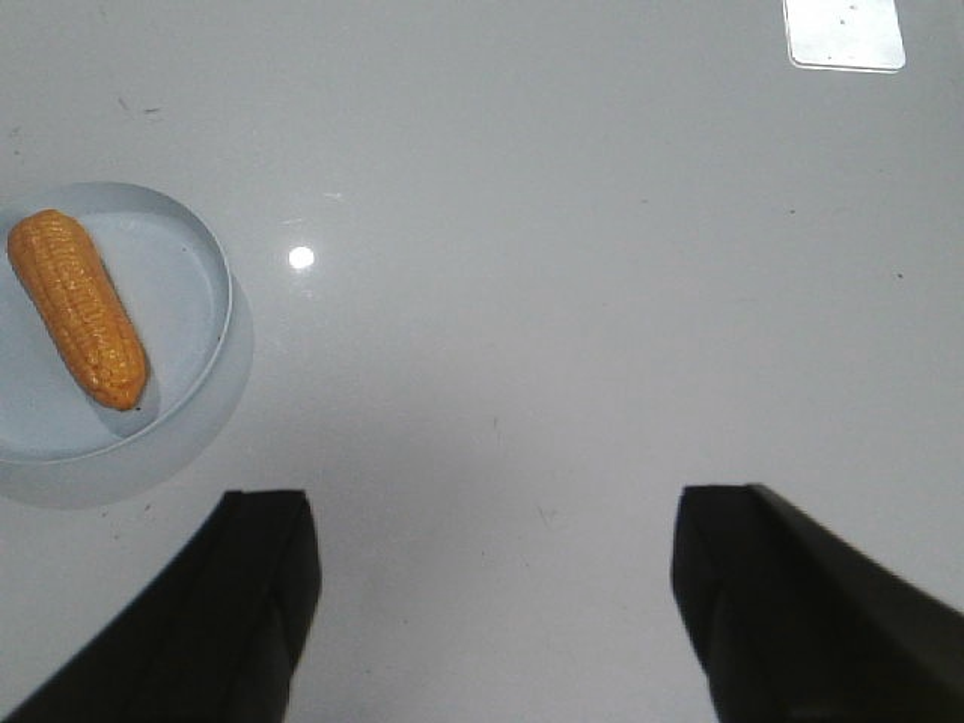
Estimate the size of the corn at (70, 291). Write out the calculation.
True size: about 13.0 cm
Endpoints: (33, 216), (129, 407)
Apparent size = sqrt((129 - 33)^2 + (407 - 216)^2) = 214 px
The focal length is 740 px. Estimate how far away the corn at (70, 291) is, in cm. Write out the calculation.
Depth = focal length * true size / apparent size = 740 * 13.0 / 214 = 45.0 cm
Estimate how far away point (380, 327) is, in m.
0.461
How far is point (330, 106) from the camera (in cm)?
52.9
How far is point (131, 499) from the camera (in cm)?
41.8
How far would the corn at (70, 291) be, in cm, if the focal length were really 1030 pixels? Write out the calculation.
Depth = focal length * true size / apparent size = 1030 * 13.0 / 214 = 62.6 cm
